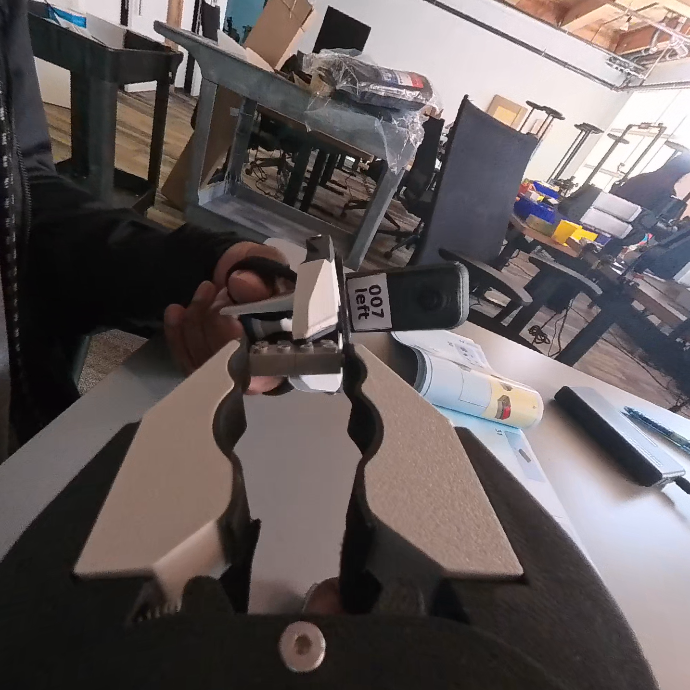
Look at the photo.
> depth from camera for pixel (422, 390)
The camera is separated from pixel (422, 390) by 355 mm.
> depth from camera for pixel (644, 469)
The camera is separated from pixel (644, 469) by 415 mm.
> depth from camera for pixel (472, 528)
The camera is separated from pixel (472, 528) by 71 mm.
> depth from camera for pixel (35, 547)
The camera is separated from pixel (35, 547) by 57 mm.
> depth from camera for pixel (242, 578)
The camera is separated from pixel (242, 578) by 184 mm.
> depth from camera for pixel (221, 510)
The camera is separated from pixel (221, 510) by 67 mm.
